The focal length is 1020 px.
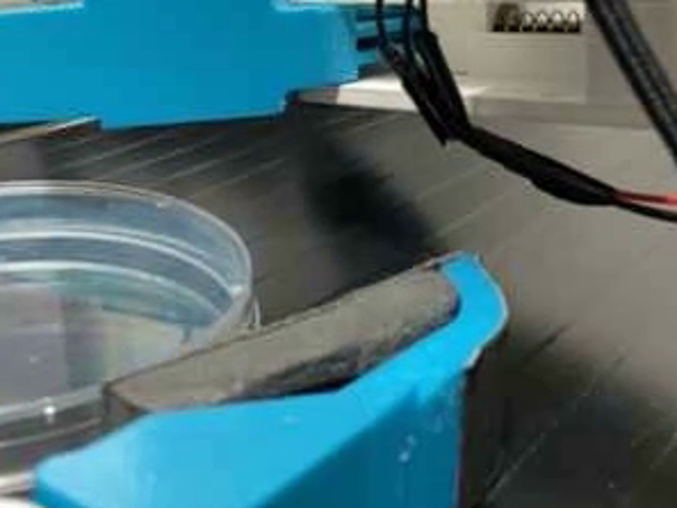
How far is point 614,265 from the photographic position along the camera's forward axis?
0.852ft

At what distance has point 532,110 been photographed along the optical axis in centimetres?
21.2

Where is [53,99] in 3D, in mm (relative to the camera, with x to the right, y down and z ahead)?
(-69, -37, 246)

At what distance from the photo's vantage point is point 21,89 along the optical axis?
246mm

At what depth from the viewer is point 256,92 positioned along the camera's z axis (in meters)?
0.241

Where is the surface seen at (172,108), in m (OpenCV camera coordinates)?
(-0.040, -0.035, 0.243)

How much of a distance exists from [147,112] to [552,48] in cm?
9.6

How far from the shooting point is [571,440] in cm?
18.5

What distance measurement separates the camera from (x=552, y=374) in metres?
0.206

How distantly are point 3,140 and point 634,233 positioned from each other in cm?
20.3

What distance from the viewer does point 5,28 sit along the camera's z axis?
24.3 cm

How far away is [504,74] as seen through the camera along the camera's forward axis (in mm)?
227

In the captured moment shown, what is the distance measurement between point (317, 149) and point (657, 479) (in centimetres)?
19.2

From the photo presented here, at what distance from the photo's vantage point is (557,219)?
289 millimetres

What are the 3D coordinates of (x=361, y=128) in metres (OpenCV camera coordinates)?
(0.008, -0.045, 0.368)
